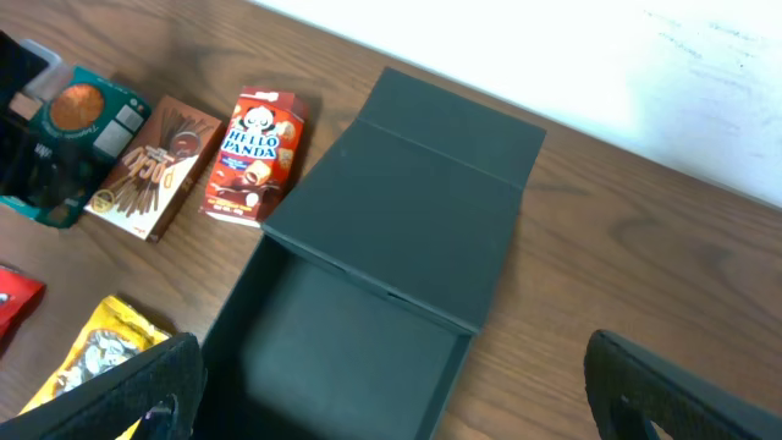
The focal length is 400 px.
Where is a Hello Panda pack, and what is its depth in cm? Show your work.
Location: (246, 187)
Edge pixels: (233, 221), (279, 92)
Apparent size = sqrt((279 - 233)**2 + (221 - 92)**2) = 137 px
Real size ~ 14.4 cm
Depth = focal length * real size / apparent size = 400 * 14.4 / 137 = 42.0 cm
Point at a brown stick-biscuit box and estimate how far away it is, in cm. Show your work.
Location: (137, 201)
Edge pixels: (120, 227), (196, 110)
Apparent size = sqrt((196 - 120)**2 + (227 - 110)**2) = 140 px
Real size ~ 14.6 cm
Depth = focal length * real size / apparent size = 400 * 14.6 / 140 = 41.7 cm
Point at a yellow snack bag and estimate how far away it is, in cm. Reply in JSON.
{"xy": [117, 334], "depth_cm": 37.4}
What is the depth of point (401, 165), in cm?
41.5
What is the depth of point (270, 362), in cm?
38.4
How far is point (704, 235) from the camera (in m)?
0.407
